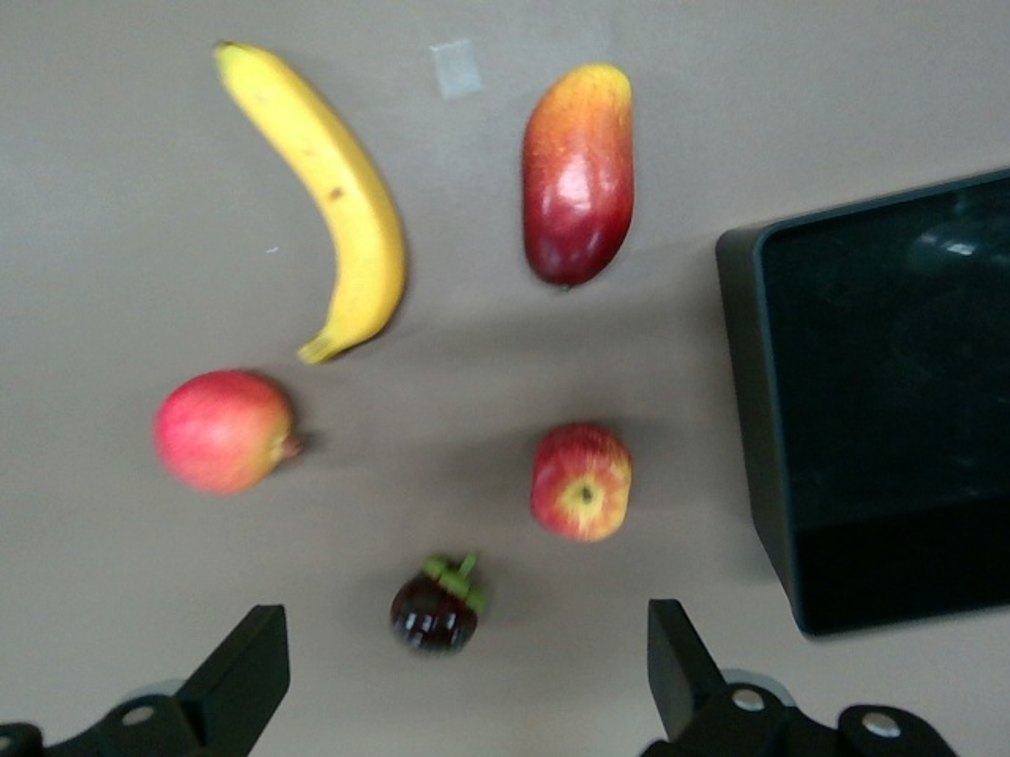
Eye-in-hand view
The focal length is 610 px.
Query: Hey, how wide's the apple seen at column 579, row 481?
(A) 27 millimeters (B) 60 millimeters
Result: B
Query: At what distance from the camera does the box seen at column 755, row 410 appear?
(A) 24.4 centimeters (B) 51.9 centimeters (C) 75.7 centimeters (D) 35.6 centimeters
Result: D
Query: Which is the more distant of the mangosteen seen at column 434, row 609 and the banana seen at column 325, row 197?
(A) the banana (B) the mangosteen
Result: B
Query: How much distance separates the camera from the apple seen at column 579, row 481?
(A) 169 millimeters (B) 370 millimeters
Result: B
